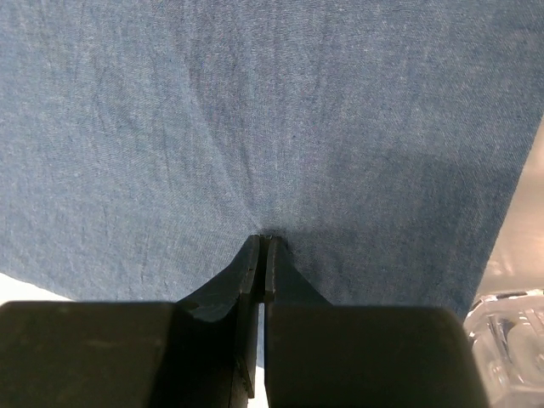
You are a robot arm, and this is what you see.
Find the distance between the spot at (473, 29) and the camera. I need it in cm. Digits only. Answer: 10.7
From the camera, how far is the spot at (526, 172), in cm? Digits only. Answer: 11.6
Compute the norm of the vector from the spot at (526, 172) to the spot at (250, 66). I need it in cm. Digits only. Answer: 10.8
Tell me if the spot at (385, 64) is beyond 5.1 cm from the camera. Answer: yes
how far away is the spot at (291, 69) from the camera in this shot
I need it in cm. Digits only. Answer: 12.8
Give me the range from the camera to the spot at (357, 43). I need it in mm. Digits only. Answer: 119
